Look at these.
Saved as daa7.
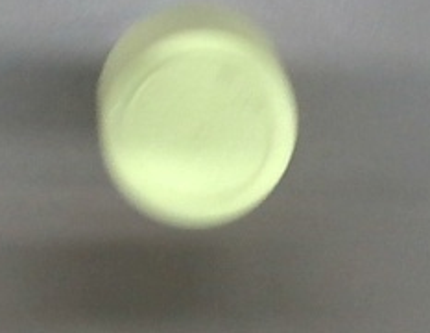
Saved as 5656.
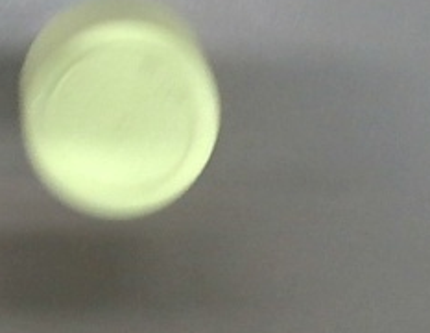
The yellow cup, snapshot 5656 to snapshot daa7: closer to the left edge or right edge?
Right edge

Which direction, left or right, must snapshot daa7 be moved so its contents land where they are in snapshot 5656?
Left

